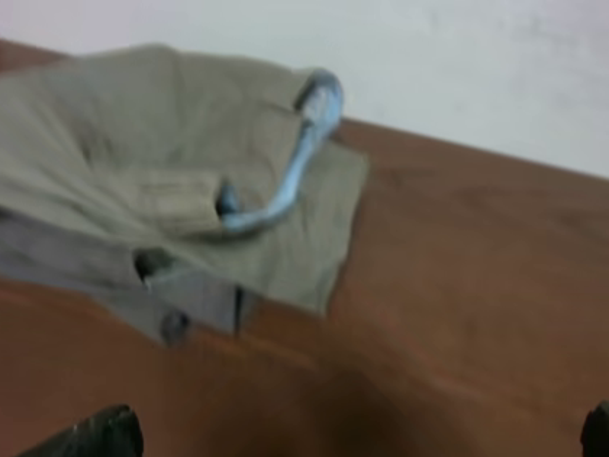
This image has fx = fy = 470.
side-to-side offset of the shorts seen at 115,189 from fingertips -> 0.157 metres left.
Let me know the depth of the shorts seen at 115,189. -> 0.295 metres.
